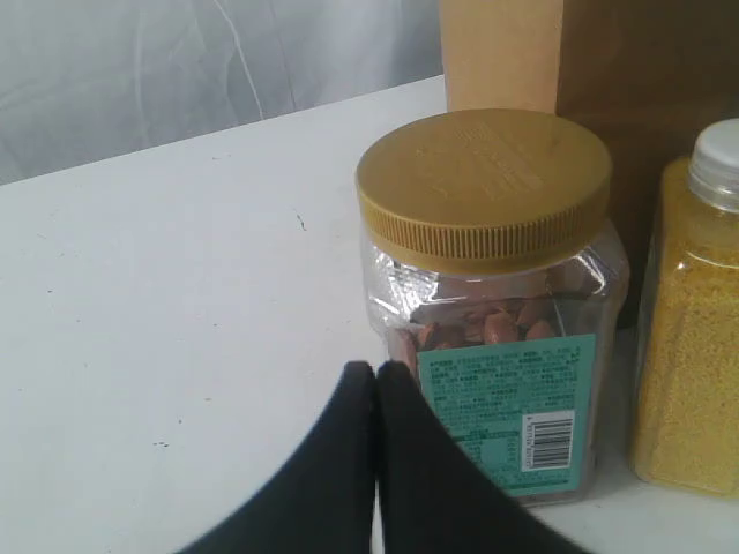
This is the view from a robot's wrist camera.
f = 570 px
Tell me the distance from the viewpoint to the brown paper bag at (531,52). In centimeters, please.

25.2

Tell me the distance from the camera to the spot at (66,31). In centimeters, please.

67.0

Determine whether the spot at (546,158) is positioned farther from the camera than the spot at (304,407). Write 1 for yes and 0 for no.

0

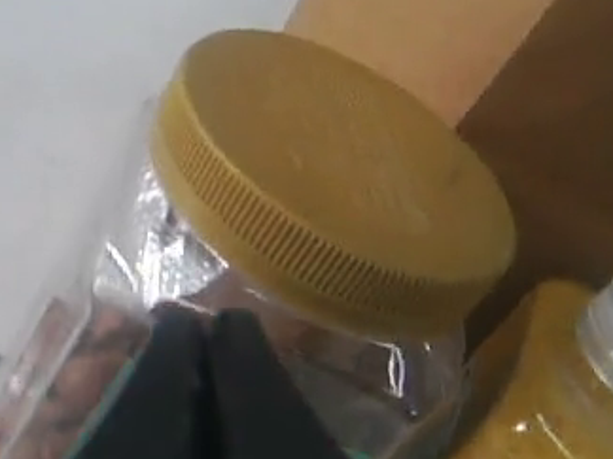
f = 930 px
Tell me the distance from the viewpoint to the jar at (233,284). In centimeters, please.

19.8

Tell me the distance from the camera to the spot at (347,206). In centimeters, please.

19.7

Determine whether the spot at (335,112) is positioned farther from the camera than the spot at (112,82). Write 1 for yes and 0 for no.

0

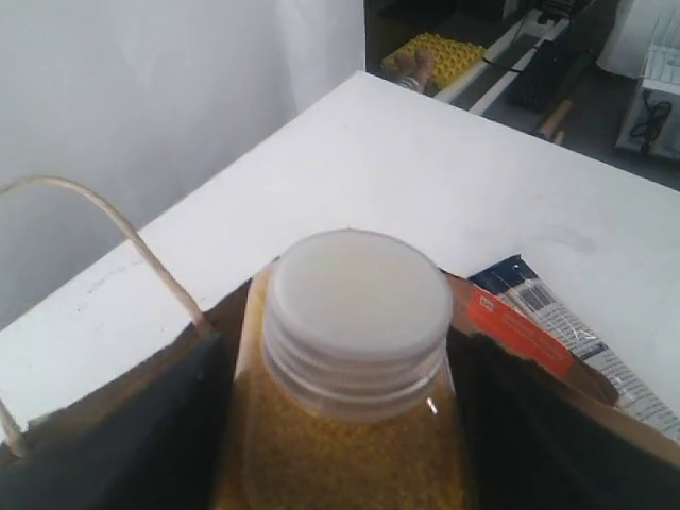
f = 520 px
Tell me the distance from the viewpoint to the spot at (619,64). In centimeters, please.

203.5

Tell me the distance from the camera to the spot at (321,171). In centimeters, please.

65.5

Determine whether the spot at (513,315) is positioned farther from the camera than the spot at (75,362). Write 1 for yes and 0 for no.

0

